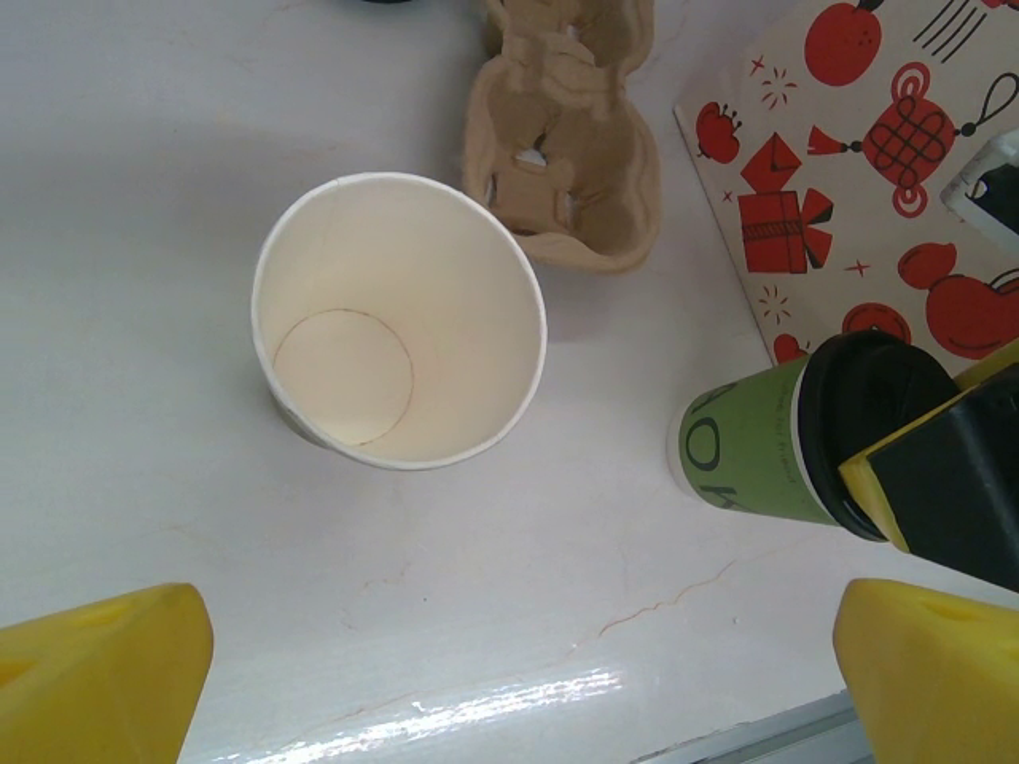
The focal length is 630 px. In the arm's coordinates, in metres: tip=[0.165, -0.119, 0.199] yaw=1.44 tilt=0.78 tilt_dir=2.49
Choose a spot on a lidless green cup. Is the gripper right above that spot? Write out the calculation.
Lidless green cup: pixel (398, 319)
Going straight down, the gripper lands at: (321, 549)
Error right in the image ≈ 0.026 m
Error up in the image ≈ 0.097 m
Image right, in the arm's axes = (cos(yaw), sin(yaw)) = (cos(1.44), sin(1.44)) = (0.130, 0.991)
Image up, in the arm's axes = (-sin(yaw), cos(yaw)) = (-0.991, 0.130)
Move = error right × image right + error up × image up = 0.026 × (0.130, 0.991) + 0.097 × (-0.991, 0.130) = (-0.093, 0.038) m
Target = tip + move = (0.165, -0.119) + (-0.093, 0.038) = (0.072, -0.081) m
Distance to move = √((-0.093)² + 0.038²) = 0.100 m
Lined up (within 0.02 m)? 0.100 ≥ 0.02, so no
